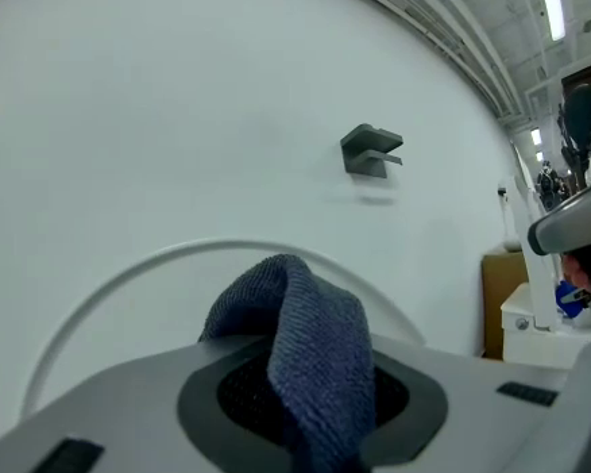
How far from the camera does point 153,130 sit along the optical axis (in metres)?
0.333

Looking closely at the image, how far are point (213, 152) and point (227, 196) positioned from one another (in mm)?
99

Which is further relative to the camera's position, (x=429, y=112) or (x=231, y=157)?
(x=429, y=112)

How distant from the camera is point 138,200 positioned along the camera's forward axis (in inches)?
12.32

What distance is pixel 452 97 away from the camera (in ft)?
3.662

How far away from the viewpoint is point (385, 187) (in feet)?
1.906

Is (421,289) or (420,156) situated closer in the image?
(421,289)

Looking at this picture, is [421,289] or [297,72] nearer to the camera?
[297,72]

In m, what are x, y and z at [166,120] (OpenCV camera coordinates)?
(-0.267, -0.233, 0.346)

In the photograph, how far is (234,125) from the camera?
40.7cm

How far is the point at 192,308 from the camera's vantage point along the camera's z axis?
331 mm

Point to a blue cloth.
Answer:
(311, 354)

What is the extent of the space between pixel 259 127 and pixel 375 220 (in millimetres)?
388

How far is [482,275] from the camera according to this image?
0.837 metres

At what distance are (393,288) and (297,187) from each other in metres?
0.390

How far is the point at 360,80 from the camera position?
2.059 feet

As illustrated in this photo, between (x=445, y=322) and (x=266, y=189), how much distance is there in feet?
2.649

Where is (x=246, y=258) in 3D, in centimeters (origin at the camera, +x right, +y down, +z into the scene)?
(-9.4, 4.3, 38.4)
